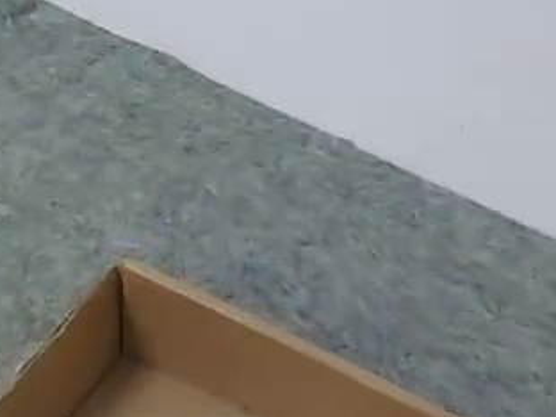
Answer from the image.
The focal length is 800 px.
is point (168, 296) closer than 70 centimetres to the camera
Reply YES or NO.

YES

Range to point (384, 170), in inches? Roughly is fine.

approximately 18 inches

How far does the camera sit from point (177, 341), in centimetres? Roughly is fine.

approximately 32 centimetres

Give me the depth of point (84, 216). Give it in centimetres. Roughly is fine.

approximately 41 centimetres

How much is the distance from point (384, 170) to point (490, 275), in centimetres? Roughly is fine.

approximately 8 centimetres

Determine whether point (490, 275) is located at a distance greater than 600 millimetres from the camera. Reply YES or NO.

NO

